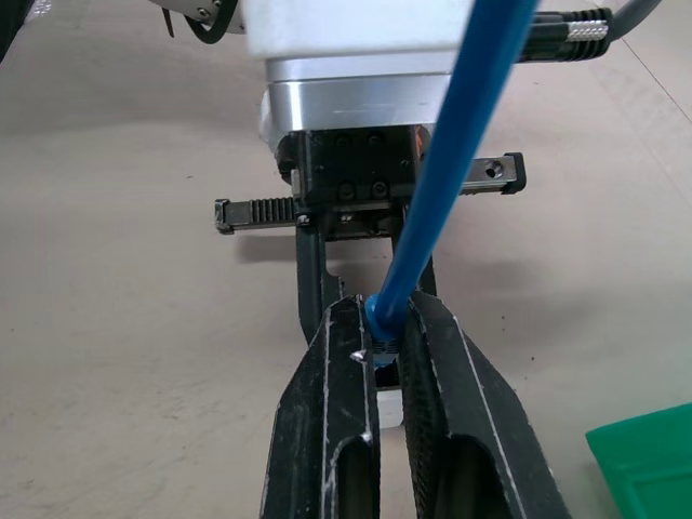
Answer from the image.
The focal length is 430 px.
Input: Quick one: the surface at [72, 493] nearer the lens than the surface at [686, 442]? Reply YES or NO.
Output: NO
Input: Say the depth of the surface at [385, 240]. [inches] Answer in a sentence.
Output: The range from the camera to the surface at [385, 240] is 6.9 inches.
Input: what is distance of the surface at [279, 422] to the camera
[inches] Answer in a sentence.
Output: The distance from the camera to the surface at [279, 422] comes out to 2.5 inches.
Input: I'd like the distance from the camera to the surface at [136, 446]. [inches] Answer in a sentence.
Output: The surface at [136, 446] is at a depth of 5.2 inches.
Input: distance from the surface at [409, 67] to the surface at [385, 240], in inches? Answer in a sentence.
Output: Taking depth into account, the surface at [409, 67] and the surface at [385, 240] are 3.6 inches apart.
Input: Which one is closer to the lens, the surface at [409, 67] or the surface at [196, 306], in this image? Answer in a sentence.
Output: Comparing how far the surface at [409, 67] and the surface at [196, 306] are from the camera, the nearer is the surface at [409, 67].
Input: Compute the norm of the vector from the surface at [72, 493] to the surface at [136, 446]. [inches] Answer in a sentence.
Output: The surface at [72, 493] and the surface at [136, 446] are 0.8 inches apart.
